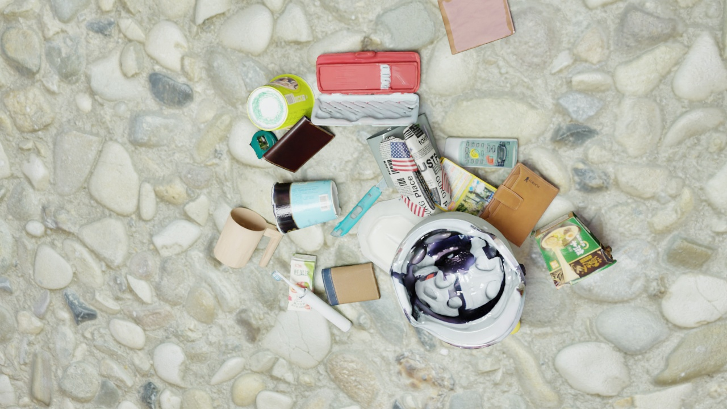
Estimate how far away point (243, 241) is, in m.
1.08
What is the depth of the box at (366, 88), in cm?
97.9
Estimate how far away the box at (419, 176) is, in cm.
94.0
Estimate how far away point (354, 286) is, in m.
1.10
